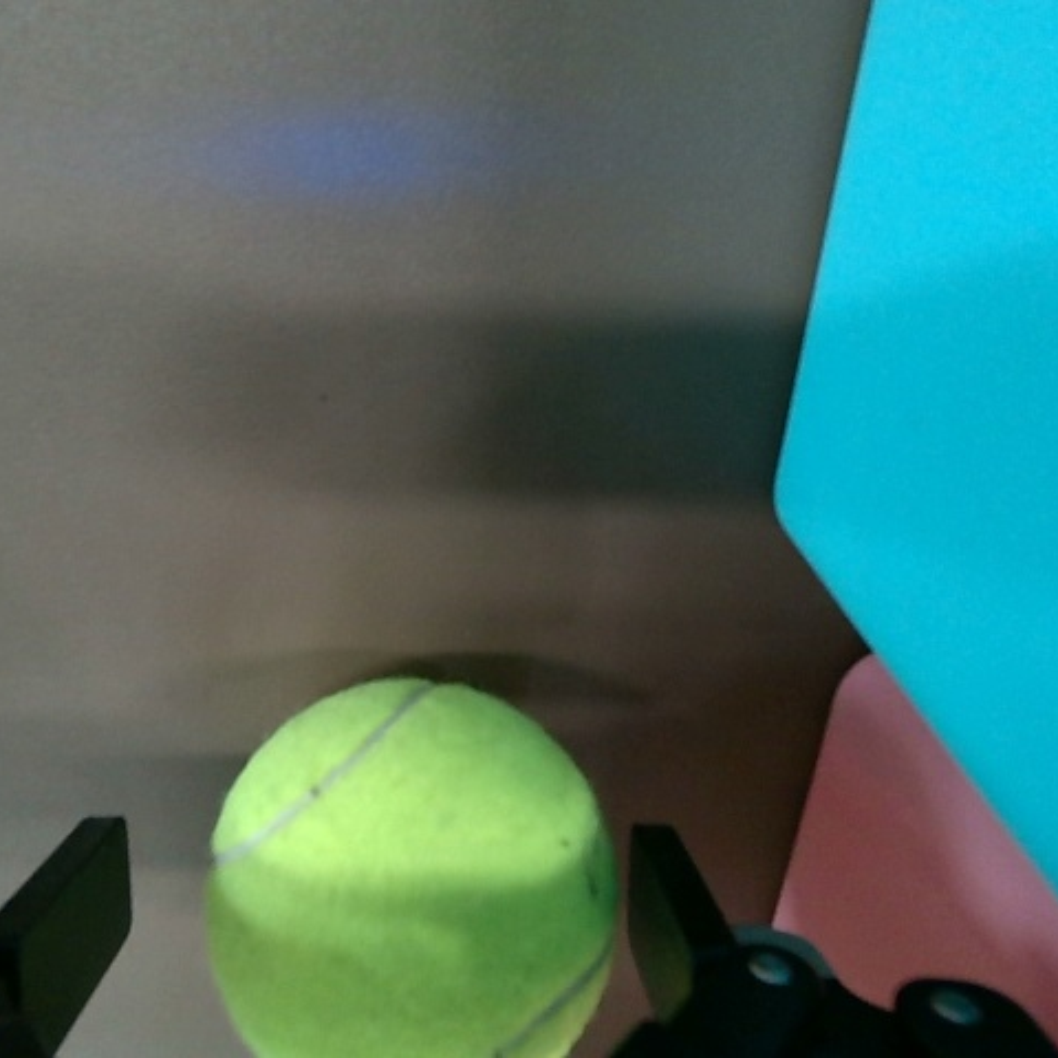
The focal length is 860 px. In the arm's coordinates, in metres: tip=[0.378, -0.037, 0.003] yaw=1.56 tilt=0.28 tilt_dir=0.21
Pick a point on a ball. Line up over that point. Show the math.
Ball: at (417, 884)
Where the gripper would land: (385, 820)
Error right in the image ≈ 0.005 m
Error up in the image ≈ 0.026 m (measured in the arm's xy plane; from this camera angle, the point appears below the landing spot)
Image right, in the arm's axes = (cos(yaw), sin(yaw)) = (cos(1.56), sin(1.56)) = (0.011, 1.000)
Image up, in the arm's axes = (-sin(yaw), cos(yaw)) = (-1.000, 0.011)
Move = error right * image right + error up * image up = 0.005 * (0.011, 1.000) + 0.026 * (-1.000, 0.011) = (-0.026, 0.005) m
New position = tip + move = (0.378, -0.037) + (-0.026, 0.005) = (0.352, -0.032) m
Distance to move = sqrt((-0.026)^2 + 0.005^2) = 0.026 m
Lined up before moving (within 0.02 m)? 0.026 >= 0.02, so no
